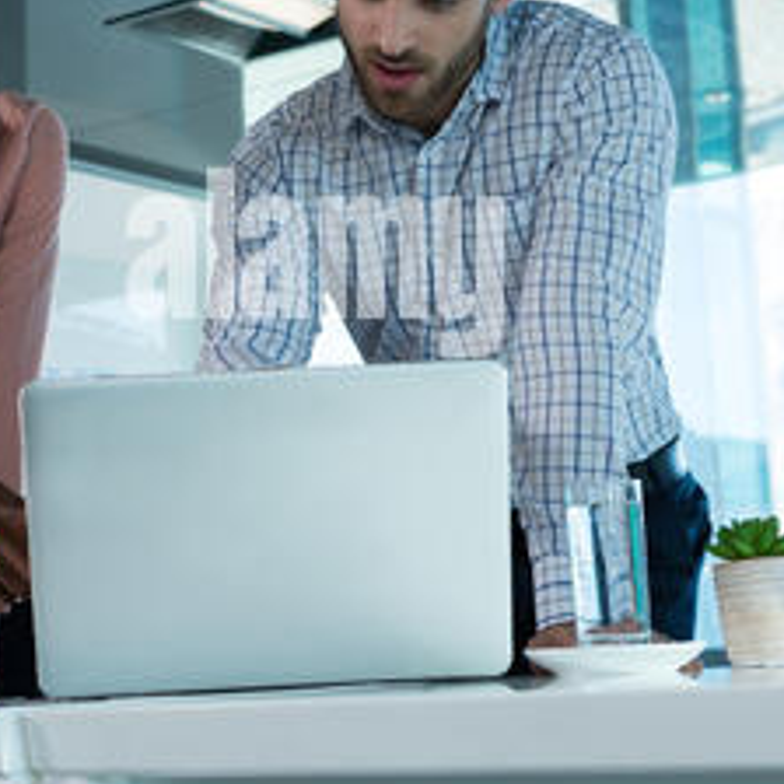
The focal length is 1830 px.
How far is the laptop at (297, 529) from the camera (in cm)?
106.1
